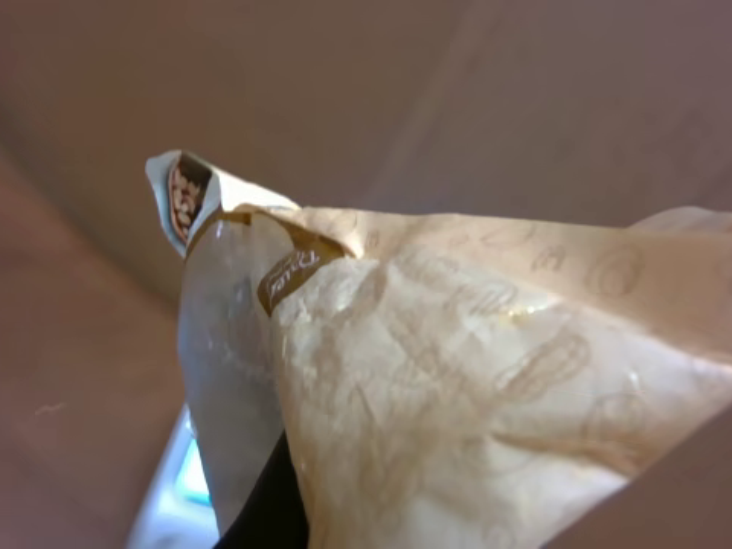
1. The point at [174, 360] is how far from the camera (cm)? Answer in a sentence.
Along the camera's viewing axis, the point at [174, 360] is 43.3 cm out.
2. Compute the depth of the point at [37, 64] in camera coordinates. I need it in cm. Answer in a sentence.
Seen from the camera, the point at [37, 64] lies at a depth of 44.9 cm.
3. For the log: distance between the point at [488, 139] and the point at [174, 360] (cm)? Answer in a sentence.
The real-world distance between the point at [488, 139] and the point at [174, 360] is approximately 32.3 cm.
